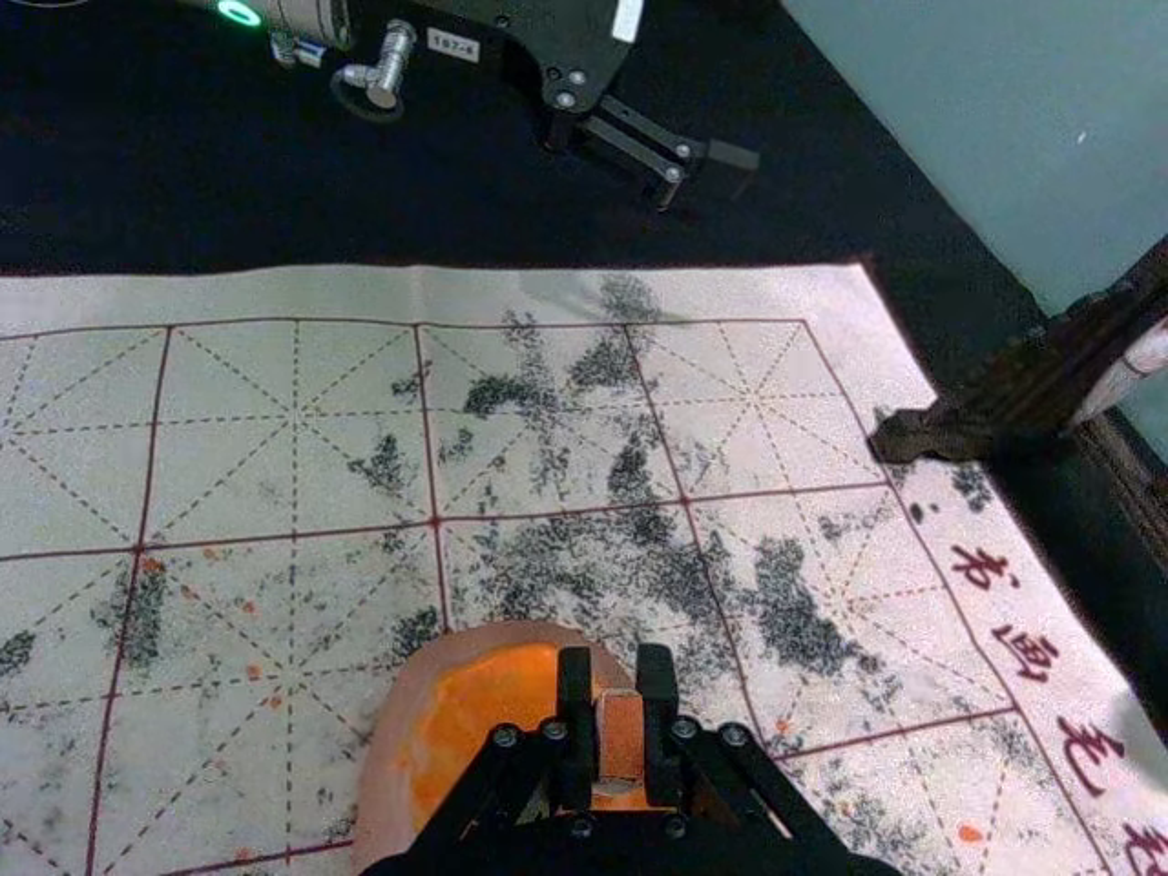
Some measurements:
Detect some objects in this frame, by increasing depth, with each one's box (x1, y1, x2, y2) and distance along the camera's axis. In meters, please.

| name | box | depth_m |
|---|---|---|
| orange paint dish | [352, 622, 631, 874] | 0.212 |
| white calligraphy grid mat | [0, 268, 1168, 874] | 0.245 |

